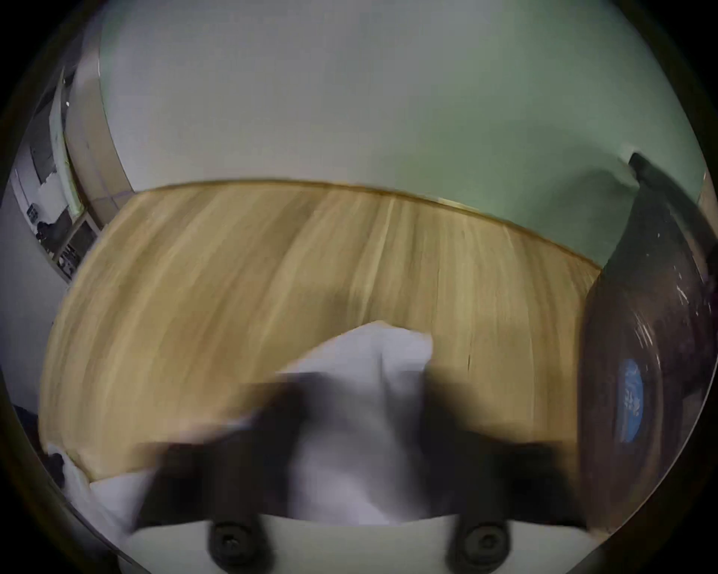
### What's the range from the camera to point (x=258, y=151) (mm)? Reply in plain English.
Roughly 191 mm from the viewpoint.

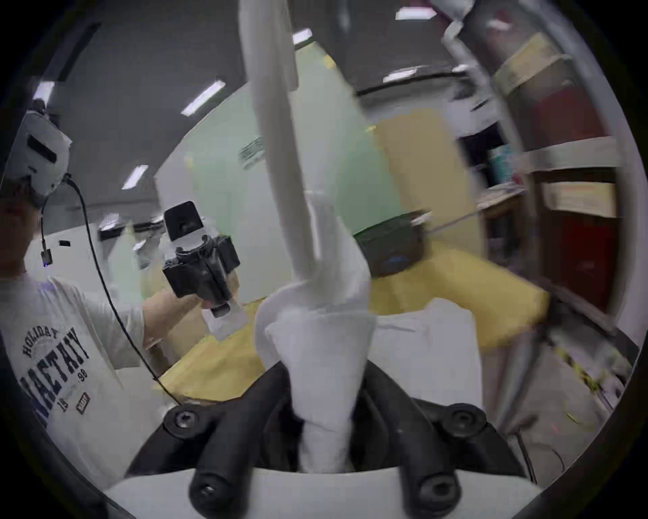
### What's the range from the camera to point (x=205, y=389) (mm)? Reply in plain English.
Roughly 375 mm from the viewpoint.

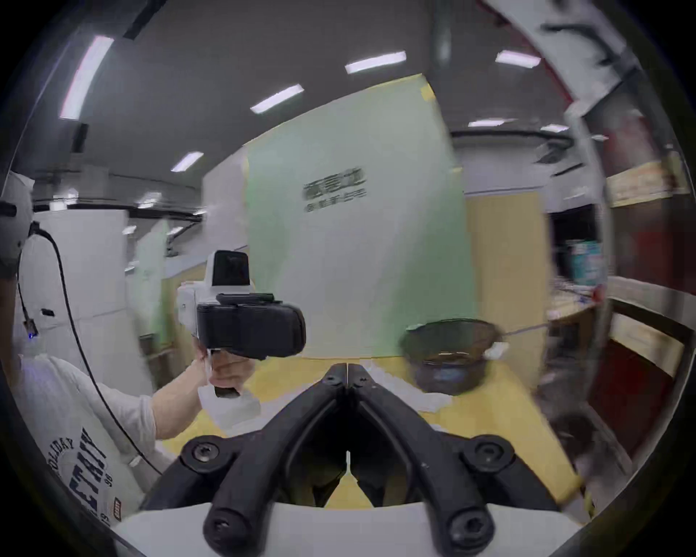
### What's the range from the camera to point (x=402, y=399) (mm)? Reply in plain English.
Roughly 577 mm from the viewpoint.

